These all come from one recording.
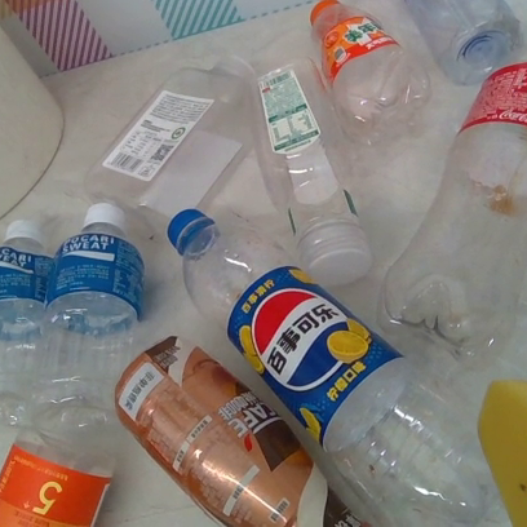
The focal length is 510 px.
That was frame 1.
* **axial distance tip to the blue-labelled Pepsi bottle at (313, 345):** 12 cm
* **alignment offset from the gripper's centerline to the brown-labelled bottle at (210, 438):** Left 0 cm, then down 12 cm
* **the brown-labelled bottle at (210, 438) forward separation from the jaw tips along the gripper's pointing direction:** 10 cm
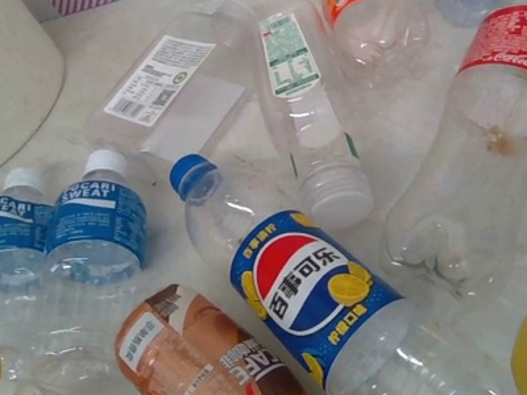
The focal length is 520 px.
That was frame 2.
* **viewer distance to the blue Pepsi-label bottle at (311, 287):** 24 cm
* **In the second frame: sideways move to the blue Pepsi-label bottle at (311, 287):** Right 3 cm
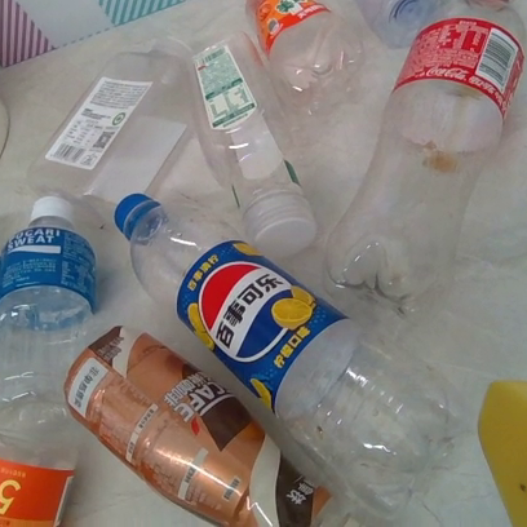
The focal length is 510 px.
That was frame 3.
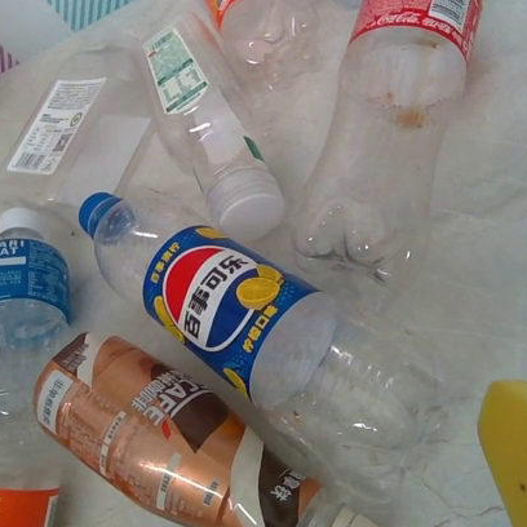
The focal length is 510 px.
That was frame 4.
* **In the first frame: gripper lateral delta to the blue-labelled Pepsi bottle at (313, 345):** Right 4 cm
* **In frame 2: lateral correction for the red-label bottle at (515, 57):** Right
